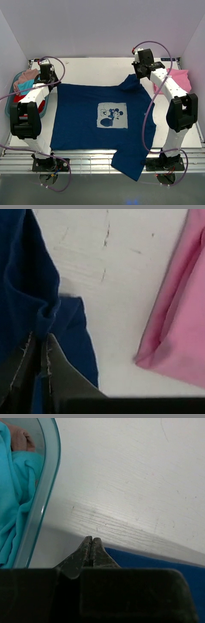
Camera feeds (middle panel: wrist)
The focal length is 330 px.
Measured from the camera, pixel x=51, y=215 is 285 millimeters away.
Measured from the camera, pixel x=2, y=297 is 267 millimeters away.
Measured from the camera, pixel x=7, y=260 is 265 millimeters away.
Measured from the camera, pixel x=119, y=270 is 313 millimeters away.
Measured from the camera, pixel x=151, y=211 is 313 millimeters away.
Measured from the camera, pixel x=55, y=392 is 82 millimeters away.
